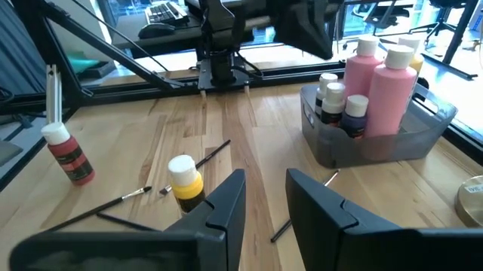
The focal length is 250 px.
range to the red bottle from gripper tips - 348 millimeters
which closer to hand, the grey tray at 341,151 or the white cap at 54,131 - The grey tray
